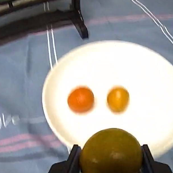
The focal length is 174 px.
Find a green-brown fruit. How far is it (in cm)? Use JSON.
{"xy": [111, 155], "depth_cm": 9.9}
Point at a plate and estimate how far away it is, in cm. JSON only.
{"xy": [160, 72], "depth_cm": 33.9}
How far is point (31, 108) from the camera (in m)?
0.296
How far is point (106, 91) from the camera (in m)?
0.320
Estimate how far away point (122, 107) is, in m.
0.279
